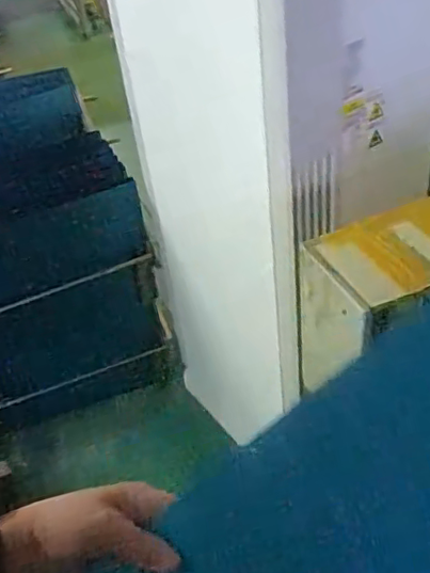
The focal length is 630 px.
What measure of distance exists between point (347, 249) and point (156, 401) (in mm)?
1257

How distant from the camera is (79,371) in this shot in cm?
181.0

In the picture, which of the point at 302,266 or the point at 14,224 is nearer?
the point at 302,266

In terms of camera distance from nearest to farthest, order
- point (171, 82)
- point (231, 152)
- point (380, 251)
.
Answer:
point (380, 251)
point (171, 82)
point (231, 152)

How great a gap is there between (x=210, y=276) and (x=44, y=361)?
1.722 feet

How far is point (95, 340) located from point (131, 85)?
2.311 ft

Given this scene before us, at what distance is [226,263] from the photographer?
185.6cm

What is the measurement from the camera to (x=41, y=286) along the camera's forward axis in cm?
159.8

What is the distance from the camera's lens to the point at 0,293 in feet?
5.229

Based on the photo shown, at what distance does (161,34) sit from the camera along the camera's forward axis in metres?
1.422

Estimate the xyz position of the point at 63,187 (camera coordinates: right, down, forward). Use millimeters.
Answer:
(-373, -245, 1571)

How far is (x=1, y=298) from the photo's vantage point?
1.598 m

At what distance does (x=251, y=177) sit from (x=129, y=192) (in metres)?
0.368

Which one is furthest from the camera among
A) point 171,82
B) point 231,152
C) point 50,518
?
point 231,152

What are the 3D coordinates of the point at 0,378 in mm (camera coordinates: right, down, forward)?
(-578, 247, 1733)

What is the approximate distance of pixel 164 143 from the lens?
5.659 ft

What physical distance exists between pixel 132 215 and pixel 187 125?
0.964 feet

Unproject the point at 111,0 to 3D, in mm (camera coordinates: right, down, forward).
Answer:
(-219, -605, 1338)

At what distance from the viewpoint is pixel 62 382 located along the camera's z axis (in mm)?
1779

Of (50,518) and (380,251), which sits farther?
(380,251)

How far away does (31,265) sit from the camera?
5.205ft

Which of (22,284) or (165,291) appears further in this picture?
(165,291)

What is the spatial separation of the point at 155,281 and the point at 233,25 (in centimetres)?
75.5
